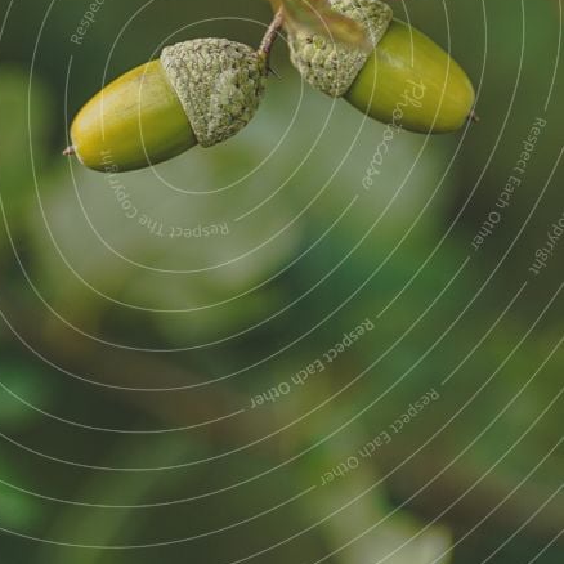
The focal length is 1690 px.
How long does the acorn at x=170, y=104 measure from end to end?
0.03 metres

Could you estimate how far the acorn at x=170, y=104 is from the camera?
0.23 metres

